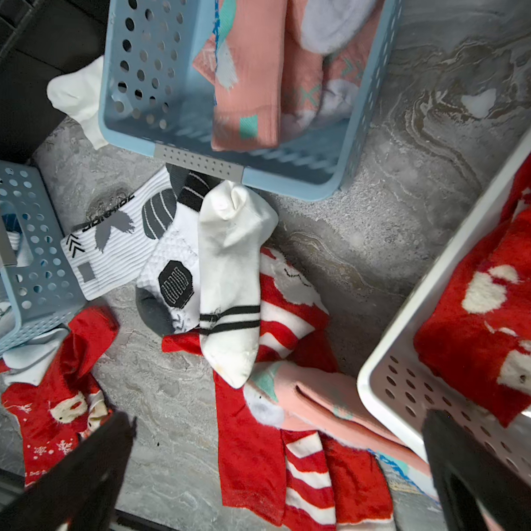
For alignment with the white basket at (396, 386), is a left correction of the hand required? Write 1 for yes and 0 for no. Answer: 0
What's the range from the camera to the white basket at (396, 386)? A rough figure will do. Answer: 20 cm
